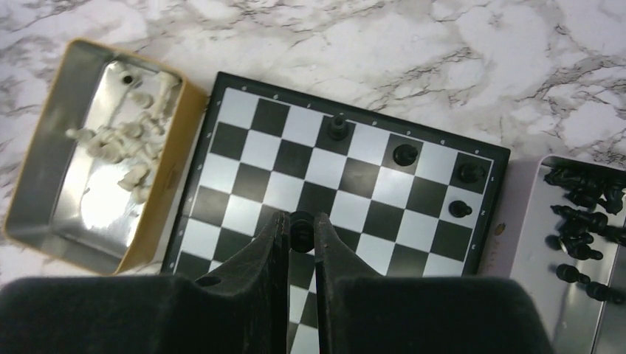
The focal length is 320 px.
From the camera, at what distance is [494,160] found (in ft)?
0.939

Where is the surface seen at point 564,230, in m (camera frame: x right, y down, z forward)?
(0.232, 0.048, 0.294)

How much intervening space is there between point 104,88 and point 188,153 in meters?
0.113

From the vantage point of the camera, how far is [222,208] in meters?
0.301

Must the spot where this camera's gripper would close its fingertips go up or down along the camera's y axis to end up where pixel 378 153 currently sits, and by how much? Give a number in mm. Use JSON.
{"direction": "up", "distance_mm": 42}

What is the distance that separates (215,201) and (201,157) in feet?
0.145

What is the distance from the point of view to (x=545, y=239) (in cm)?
29.6

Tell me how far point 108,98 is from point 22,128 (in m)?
0.103

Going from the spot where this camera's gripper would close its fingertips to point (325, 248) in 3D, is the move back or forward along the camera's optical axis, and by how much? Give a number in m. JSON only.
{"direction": "back", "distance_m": 0.050}

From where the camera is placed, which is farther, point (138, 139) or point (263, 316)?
point (138, 139)

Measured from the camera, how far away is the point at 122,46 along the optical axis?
33.0 cm

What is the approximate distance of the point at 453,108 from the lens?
1.004 feet

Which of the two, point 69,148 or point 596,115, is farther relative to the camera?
point 69,148

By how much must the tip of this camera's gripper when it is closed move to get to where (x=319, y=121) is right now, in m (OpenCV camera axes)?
(0.009, -0.072, 0.148)

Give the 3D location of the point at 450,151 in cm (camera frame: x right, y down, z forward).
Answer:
(12.3, -2.5, 28.9)

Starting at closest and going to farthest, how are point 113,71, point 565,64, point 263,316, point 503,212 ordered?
1. point 263,316
2. point 503,212
3. point 565,64
4. point 113,71

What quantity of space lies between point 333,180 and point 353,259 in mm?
205

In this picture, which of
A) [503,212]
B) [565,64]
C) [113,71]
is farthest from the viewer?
[113,71]

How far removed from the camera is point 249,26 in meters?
0.322

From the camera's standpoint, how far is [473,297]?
0.107 feet

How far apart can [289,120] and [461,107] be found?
0.166 metres

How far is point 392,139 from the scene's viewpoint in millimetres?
292

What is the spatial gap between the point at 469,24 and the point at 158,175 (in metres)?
0.321

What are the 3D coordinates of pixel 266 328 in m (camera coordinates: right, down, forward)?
(-0.011, 0.033, 0.069)

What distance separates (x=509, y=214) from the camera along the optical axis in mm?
271

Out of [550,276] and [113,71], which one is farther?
[113,71]

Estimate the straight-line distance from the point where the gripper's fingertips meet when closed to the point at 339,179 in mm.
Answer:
149
